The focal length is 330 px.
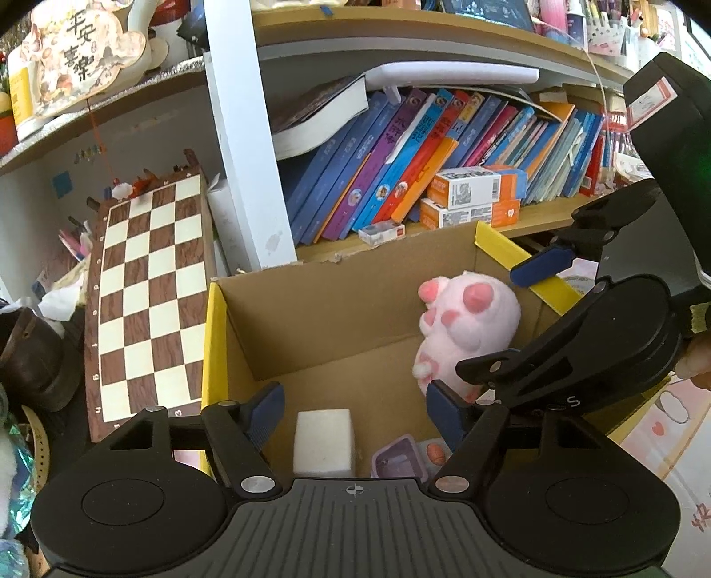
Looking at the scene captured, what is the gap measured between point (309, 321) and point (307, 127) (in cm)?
20.0

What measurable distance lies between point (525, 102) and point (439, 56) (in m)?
0.183

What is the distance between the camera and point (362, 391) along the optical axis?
290 millimetres

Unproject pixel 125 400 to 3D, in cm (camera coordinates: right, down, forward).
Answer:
(-19.9, 8.0, 22.6)

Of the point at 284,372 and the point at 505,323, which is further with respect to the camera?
the point at 284,372

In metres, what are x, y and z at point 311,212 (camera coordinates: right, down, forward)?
(-0.057, -0.121, 0.410)

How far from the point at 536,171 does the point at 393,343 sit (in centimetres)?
40.3

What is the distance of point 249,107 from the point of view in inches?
9.44

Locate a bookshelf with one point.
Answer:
[342,247]

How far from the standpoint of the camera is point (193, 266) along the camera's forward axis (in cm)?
28.2

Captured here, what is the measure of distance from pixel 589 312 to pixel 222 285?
23.9 cm

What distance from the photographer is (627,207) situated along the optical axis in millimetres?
128

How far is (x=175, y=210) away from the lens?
0.308 metres

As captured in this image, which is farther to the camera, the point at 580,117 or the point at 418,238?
the point at 580,117

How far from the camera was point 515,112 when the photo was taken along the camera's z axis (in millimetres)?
398

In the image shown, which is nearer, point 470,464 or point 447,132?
point 470,464

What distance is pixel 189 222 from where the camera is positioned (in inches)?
11.90

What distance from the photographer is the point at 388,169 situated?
406 millimetres
